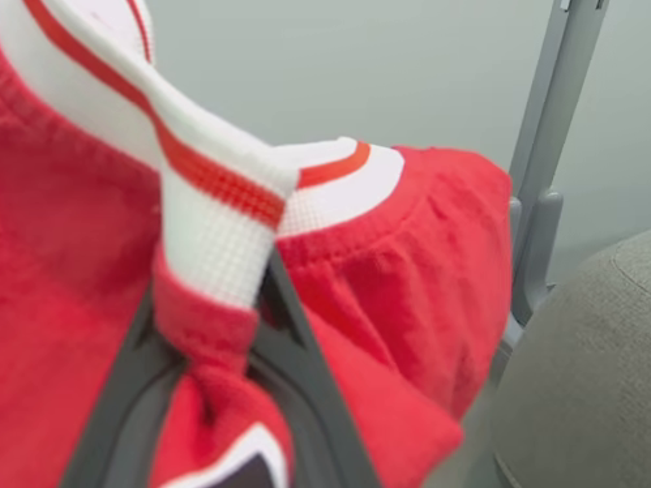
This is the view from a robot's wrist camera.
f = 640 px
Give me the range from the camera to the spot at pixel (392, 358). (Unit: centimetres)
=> Its depth is about 11.8 centimetres.
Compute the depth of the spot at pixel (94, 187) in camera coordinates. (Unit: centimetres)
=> Around 10.1 centimetres.
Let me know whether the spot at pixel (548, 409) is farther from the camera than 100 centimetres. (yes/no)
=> no
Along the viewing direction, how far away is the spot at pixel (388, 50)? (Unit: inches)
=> Roughly 25.1 inches.
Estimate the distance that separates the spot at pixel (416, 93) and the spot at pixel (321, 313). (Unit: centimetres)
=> Straight line: 60.3 centimetres.
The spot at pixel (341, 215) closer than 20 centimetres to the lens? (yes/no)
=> yes
